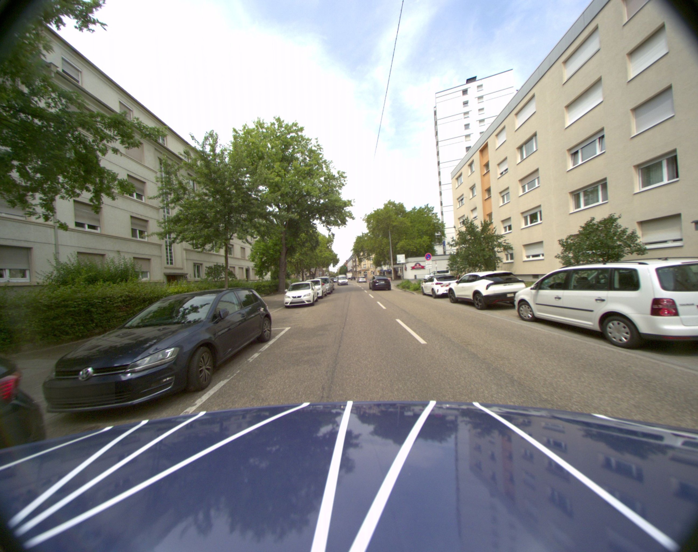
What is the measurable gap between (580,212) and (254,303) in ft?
63.9

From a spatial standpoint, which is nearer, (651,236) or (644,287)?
(644,287)

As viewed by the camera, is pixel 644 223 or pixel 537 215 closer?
pixel 644 223

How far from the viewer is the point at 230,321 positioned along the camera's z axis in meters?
4.66

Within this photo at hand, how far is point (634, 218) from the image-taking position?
1215 cm

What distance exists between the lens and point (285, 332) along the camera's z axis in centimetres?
784

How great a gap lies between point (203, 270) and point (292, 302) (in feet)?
61.0

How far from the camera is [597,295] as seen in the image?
16.6ft

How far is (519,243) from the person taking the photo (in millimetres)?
21360

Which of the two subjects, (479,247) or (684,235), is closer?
(684,235)

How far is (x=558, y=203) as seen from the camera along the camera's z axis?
16.8 meters

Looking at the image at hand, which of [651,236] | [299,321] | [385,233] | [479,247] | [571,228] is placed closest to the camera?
[299,321]

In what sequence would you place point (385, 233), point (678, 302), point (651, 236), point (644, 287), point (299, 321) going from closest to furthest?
point (678, 302) → point (644, 287) → point (299, 321) → point (651, 236) → point (385, 233)

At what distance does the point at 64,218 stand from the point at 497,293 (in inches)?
867

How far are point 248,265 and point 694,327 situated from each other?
39.7 metres

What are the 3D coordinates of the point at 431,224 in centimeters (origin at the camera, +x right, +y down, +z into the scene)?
(1831, -1208, 5511)

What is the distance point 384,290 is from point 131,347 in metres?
19.6

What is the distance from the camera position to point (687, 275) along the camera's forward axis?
4762mm

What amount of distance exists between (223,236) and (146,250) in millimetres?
10698

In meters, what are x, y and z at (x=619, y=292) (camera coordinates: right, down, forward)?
(5.13, 0.27, 4.67)

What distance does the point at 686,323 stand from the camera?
3947 millimetres

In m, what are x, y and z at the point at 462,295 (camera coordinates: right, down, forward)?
(5.23, 0.79, 11.45)

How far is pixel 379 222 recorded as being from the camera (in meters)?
52.6
